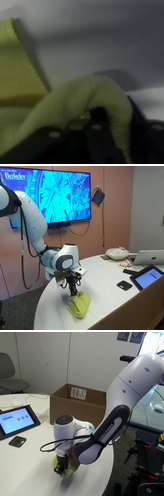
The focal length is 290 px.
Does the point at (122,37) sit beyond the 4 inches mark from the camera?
yes
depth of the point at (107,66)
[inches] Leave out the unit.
6.9
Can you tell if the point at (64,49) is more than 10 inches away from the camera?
no
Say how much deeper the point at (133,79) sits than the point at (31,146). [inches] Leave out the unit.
2.6
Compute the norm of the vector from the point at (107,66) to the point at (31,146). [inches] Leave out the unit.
3.1
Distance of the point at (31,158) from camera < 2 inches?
no
